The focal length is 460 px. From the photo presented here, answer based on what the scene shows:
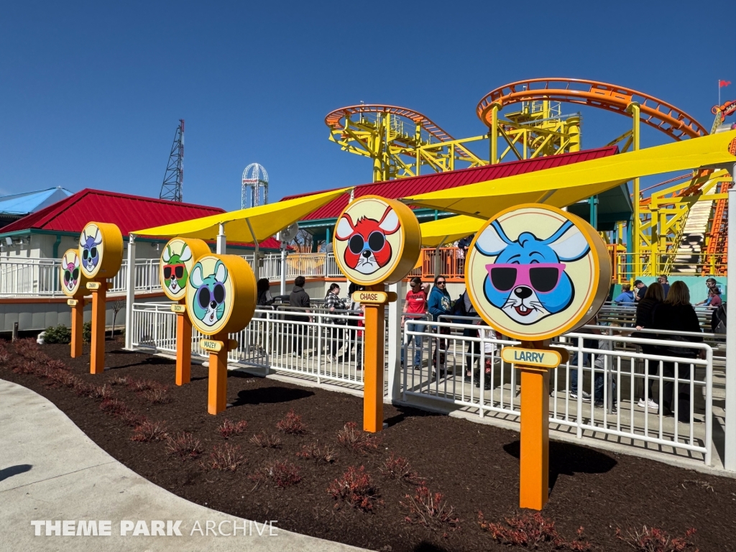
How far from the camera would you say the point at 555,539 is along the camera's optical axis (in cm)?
290

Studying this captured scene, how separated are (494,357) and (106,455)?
4771 mm

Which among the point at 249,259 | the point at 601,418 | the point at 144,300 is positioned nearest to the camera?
the point at 601,418

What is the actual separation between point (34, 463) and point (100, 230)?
4.83 meters

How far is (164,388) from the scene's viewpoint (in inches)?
266

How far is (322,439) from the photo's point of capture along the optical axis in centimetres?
477

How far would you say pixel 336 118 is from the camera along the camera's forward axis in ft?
109

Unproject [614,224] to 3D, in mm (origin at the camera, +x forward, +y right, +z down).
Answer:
(21922, 11759, -2448)

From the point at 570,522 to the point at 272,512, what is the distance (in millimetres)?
2110

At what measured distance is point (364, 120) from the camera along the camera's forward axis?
3306 cm

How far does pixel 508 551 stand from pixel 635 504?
126cm

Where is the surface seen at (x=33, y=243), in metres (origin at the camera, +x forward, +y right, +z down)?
(16.50, -11.99, -1.17)

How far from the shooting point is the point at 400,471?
152 inches

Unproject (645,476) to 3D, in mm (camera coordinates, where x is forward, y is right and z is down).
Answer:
(3906, 2352, 1699)

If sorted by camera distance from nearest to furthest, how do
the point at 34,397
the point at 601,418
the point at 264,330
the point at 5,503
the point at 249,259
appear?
the point at 5,503 → the point at 601,418 → the point at 34,397 → the point at 264,330 → the point at 249,259

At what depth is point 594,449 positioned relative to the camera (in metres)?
4.57

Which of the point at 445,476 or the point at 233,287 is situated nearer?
the point at 445,476

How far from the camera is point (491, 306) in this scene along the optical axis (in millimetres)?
3551

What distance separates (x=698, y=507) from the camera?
337 centimetres

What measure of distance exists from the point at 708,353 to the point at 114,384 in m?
7.71

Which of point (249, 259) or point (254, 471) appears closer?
point (254, 471)

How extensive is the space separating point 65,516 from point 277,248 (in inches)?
832

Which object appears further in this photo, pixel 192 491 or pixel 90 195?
pixel 90 195
